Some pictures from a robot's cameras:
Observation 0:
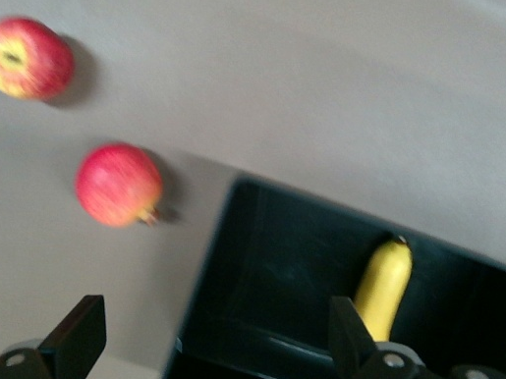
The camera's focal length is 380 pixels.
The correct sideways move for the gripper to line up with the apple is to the left.
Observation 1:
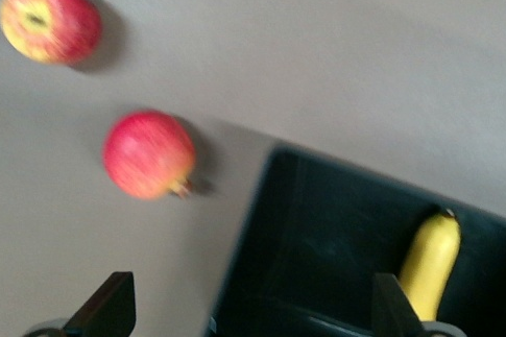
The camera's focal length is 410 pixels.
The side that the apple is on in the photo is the left.
